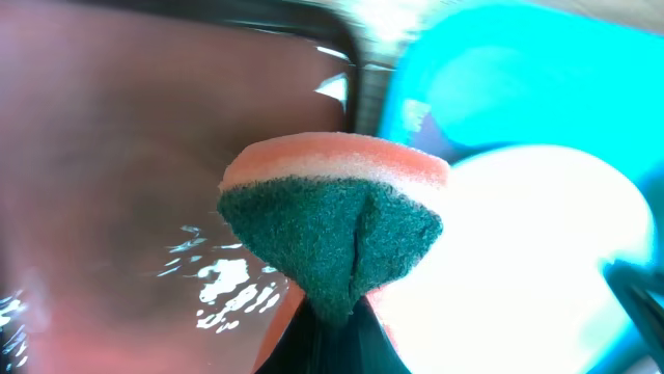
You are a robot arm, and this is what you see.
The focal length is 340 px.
**Question:** Is the spot at (249, 189) out past 0.03 m from the camera?
Options: Yes | No
**Answer:** Yes

**Question:** i need the depth for the spot at (185, 209)
Options: 0.323 m | 1.021 m | 0.575 m | 0.182 m
**Answer:** 0.182 m

**Question:** Could you estimate how far the spot at (617, 209) is from the camera?
Options: 0.218 m | 0.112 m
**Answer:** 0.218 m

